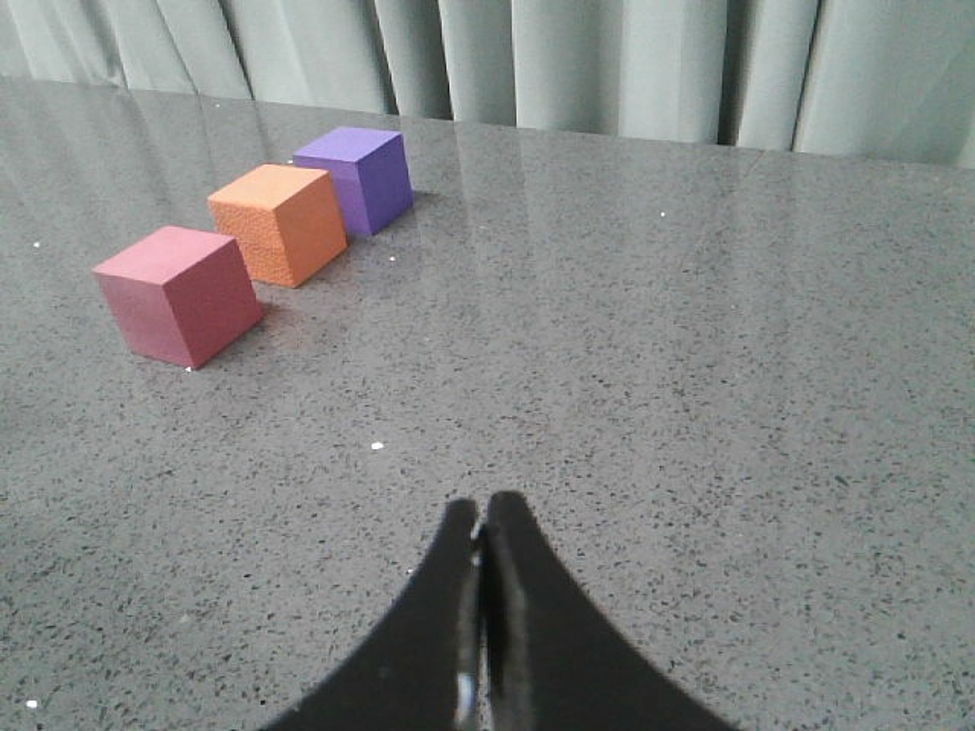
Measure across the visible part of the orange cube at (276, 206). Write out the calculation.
Actual span ≈ 8.5 cm
Edges: (254, 169), (314, 271)
Apparent span = √((314 − 254)² + (271 − 169)²) = 118 px
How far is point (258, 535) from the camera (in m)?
0.34
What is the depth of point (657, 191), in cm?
57.4
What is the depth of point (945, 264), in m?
0.45
